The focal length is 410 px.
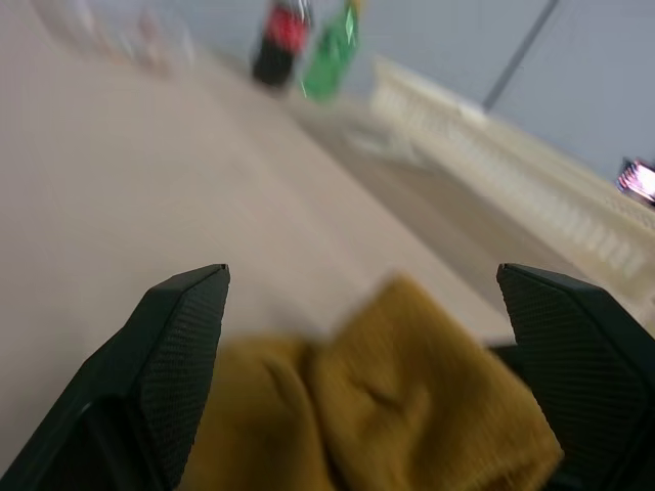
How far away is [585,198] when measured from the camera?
0.272 metres

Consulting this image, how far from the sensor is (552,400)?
0.079 m

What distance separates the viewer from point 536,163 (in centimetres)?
29.4

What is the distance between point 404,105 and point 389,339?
319mm

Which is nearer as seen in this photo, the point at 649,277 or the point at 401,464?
the point at 401,464

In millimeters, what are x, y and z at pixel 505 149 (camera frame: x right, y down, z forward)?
(137, -78, 309)

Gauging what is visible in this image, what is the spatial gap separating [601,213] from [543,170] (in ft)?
0.158

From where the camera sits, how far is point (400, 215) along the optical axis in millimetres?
385

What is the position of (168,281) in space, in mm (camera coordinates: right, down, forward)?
(-34, 7, 84)

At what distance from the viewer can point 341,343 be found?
0.435 ft

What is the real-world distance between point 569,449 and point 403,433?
0.155ft

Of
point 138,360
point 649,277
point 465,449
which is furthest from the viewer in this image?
point 649,277

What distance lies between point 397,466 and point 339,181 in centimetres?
31.3

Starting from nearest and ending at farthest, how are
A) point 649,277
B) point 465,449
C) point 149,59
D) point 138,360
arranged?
point 138,360 < point 465,449 < point 649,277 < point 149,59

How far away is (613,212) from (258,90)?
1.485ft

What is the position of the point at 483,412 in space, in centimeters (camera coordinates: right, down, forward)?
(4.0, 4.2, 10.2)

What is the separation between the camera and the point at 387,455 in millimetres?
108

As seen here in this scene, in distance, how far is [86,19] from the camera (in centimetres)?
40.8

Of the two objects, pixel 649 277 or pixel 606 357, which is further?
pixel 649 277

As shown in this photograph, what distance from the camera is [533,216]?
309 millimetres

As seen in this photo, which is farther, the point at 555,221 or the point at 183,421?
the point at 555,221

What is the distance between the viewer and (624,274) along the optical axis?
0.269 m
